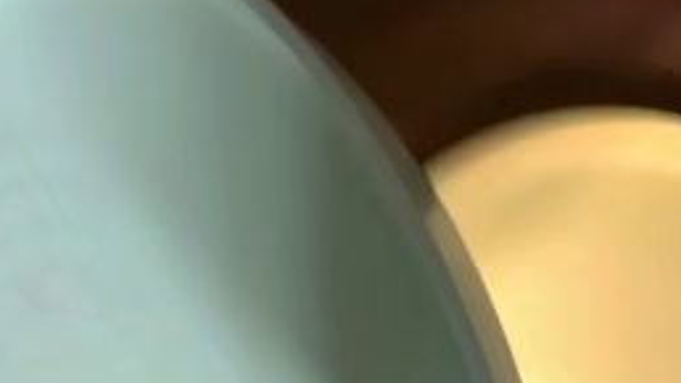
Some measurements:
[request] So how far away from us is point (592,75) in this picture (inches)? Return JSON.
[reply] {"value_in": 10.1}
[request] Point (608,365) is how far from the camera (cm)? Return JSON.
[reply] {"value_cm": 25.9}
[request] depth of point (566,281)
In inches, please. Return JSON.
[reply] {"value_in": 10.2}
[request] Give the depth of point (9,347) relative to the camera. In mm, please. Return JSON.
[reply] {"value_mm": 147}
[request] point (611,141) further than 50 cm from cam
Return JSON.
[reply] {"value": false}
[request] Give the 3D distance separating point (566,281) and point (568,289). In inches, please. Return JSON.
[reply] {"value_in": 0.1}
